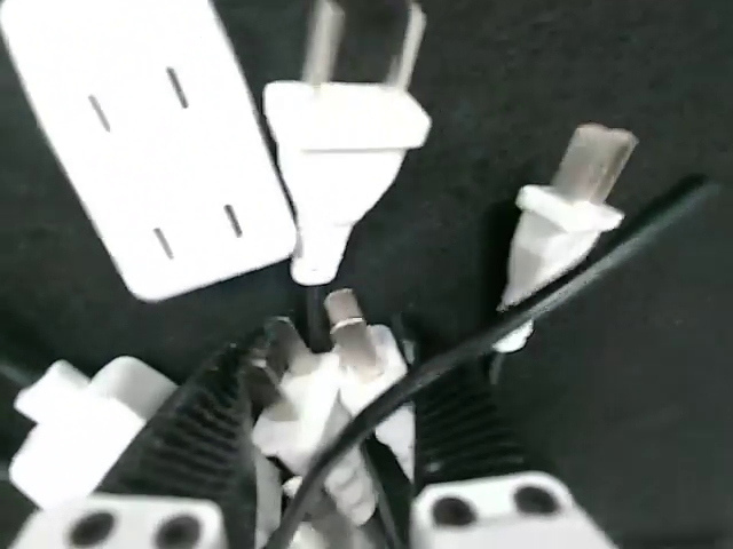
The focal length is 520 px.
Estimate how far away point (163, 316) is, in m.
0.11
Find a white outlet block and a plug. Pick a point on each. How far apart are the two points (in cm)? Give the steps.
White outlet block: at (135, 86), depth ≈ 8.1 cm
Plug: at (566, 216), depth ≈ 10.5 cm
Offset in the image plane ≈ 7.9 cm
Depth offset = 10.5 − 8.1 = 2.4 cm
Distance = √(offset in the image plane² + depth offset²) = √(7.9² + 2.4²) = 8.3 cm
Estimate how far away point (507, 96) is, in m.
0.11
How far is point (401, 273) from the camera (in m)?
0.12
